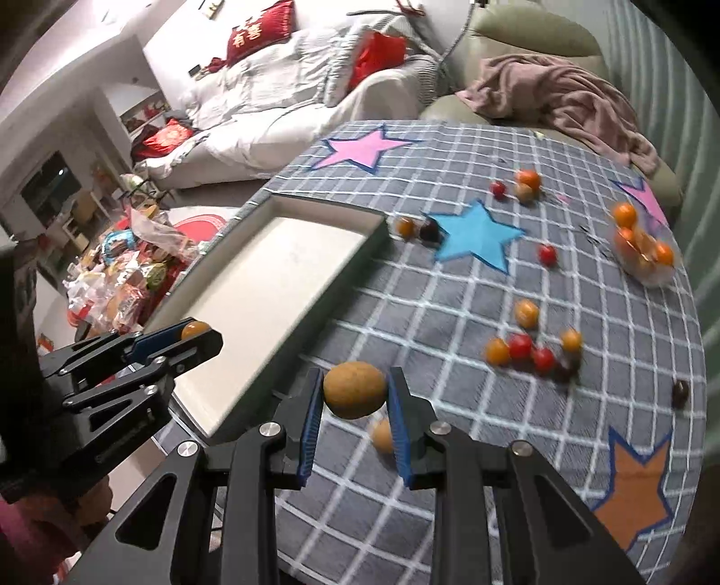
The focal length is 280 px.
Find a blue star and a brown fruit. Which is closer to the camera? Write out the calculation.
Blue star: pixel (473, 232), depth ~ 29.7 cm
Brown fruit: pixel (353, 389), depth ~ 10.3 cm
Depths: 10.3 < 29.7
Closer: brown fruit
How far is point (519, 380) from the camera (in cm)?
19.4
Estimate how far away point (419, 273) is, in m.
0.280
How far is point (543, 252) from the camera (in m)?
0.242
